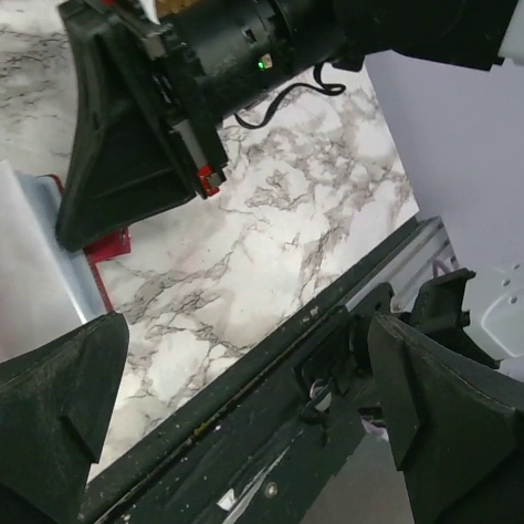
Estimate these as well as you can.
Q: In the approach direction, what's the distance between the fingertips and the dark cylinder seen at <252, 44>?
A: About 138 mm.
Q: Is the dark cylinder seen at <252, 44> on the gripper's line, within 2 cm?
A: No.
